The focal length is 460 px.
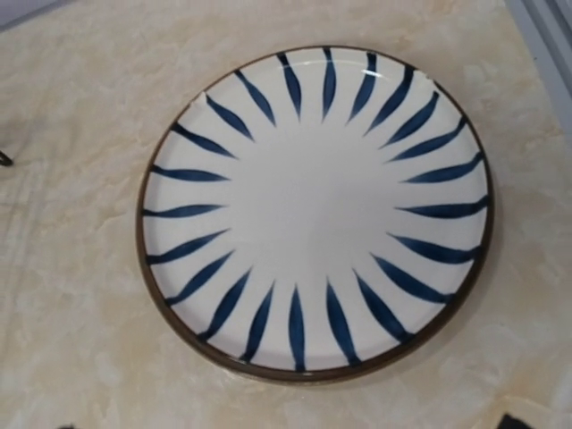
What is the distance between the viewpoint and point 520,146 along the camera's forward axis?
0.861ft

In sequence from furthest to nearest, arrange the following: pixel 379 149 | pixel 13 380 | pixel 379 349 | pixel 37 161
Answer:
pixel 37 161 → pixel 13 380 → pixel 379 149 → pixel 379 349

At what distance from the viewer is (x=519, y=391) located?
214mm

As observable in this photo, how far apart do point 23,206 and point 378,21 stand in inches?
12.39

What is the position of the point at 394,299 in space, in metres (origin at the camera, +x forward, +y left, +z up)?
(0.226, -0.058, -0.043)

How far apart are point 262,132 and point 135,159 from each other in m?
0.105

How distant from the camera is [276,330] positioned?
0.236 m

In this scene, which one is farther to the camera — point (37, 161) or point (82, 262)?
point (37, 161)

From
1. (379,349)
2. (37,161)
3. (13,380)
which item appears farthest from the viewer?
(37,161)

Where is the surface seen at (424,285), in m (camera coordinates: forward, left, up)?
(0.225, -0.073, -0.036)

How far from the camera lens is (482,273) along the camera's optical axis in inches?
9.51

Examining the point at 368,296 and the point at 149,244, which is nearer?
the point at 368,296

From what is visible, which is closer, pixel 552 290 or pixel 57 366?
pixel 552 290

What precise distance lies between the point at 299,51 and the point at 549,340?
230 millimetres

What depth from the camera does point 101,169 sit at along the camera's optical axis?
1.093ft

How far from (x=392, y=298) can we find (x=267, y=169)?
10.8cm

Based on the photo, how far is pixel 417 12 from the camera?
12.51 inches

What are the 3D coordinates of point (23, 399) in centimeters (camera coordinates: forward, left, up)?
(27.8, 17.9, -12.8)

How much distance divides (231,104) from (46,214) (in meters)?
0.171

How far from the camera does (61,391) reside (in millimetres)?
274

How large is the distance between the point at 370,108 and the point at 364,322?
0.129m

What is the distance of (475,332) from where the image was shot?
0.758ft

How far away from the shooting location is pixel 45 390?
10.90 inches
